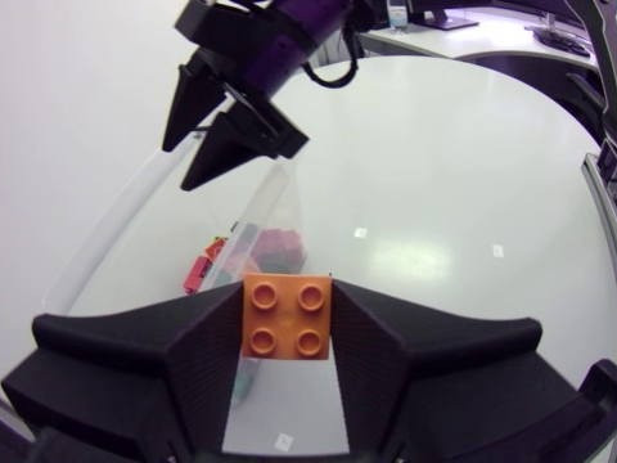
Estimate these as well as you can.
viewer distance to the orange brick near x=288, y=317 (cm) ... 9.5
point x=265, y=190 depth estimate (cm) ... 21.8
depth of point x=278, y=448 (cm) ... 24.0
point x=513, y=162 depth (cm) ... 41.7
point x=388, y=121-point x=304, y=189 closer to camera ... point x=304, y=189
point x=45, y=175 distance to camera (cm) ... 35.0
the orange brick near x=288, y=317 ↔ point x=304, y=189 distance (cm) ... 39.6
